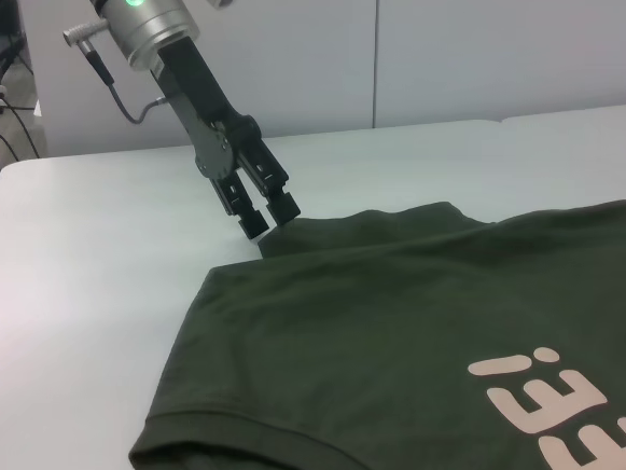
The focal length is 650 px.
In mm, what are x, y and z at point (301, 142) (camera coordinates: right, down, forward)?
(-14, -112, 789)

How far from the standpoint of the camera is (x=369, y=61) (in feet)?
2.702

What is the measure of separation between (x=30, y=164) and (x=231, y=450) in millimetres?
515

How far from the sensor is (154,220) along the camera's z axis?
0.582 metres

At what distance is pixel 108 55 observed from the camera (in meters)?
0.753

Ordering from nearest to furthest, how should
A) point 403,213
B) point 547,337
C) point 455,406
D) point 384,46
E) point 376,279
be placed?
point 455,406 < point 547,337 < point 376,279 < point 403,213 < point 384,46

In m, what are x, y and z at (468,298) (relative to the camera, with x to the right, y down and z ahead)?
(0.105, 0.043, 0.444)

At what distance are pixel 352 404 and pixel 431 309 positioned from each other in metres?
0.108

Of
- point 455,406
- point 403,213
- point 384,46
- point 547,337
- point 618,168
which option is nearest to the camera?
point 455,406

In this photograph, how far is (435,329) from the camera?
41.1cm

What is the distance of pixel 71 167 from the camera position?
2.324 ft

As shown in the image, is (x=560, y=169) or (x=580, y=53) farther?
(x=580, y=53)

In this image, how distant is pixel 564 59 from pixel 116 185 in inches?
23.98

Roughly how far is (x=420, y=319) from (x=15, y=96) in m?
2.454

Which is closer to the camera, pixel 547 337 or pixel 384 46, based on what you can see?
pixel 547 337

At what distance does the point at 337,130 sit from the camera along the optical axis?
0.852 m

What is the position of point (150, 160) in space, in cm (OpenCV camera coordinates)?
(-18.1, -8.4, 73.0)

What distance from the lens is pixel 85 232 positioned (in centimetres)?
56.0

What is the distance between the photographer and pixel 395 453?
1.041 feet

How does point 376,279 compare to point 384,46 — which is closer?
point 376,279

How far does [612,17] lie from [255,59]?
48.0 centimetres

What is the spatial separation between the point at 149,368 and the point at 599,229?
1.224ft

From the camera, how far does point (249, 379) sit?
0.368 meters
